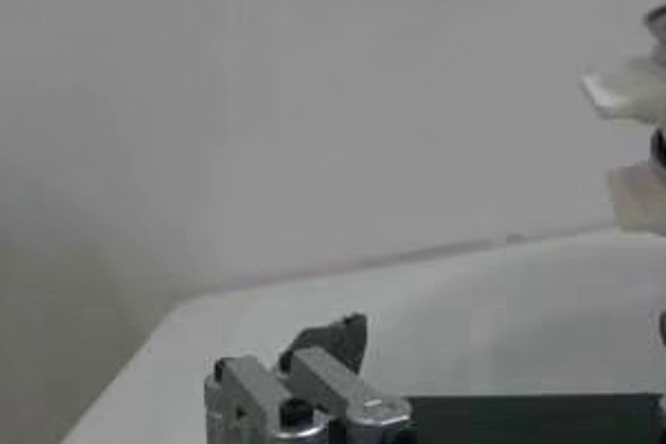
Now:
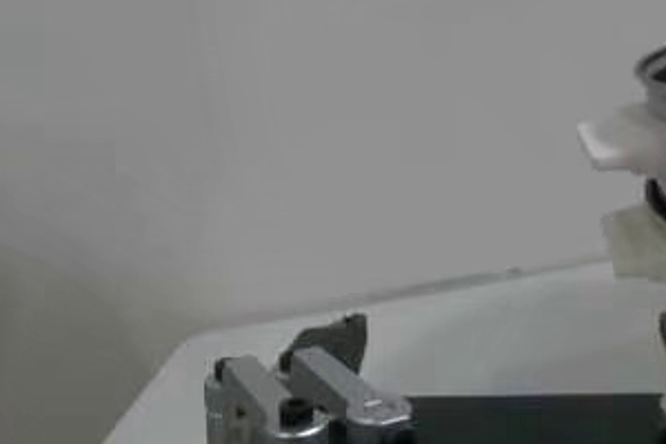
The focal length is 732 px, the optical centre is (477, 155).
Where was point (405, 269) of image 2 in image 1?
[403, 235]
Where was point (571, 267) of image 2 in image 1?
[572, 235]
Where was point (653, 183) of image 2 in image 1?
[660, 135]
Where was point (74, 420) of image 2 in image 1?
[68, 383]
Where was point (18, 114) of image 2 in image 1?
[12, 71]
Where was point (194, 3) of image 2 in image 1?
out of view
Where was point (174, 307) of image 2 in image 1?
[169, 270]
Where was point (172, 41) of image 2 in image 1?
out of view
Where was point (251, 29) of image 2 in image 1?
out of view
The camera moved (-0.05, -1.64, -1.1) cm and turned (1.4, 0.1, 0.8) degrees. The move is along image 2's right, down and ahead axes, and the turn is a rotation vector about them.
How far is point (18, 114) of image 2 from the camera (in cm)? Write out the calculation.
In image 1: (12, 71)
Lens distortion: small
Without the rotation = (12, 71) rotated by (-1.4, -0.1, -0.8) degrees = (10, 95)
Shift in y = 95 − 114 = -19 px
Pixels from centre = 95 − 155 = -60 px
Depth = (focal length × move down − pixels from centre × move ahead) / shift = (732 × (-1.64) − (-60) × (-1.1)) / (-19) = (-1200.48 − 66) / (-19) = -1266.48 / (-19) = 66.7 cm
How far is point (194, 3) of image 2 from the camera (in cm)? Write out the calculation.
In image 1: out of view, so can't triangulate
Depth by eye ≈ 63.8 cm
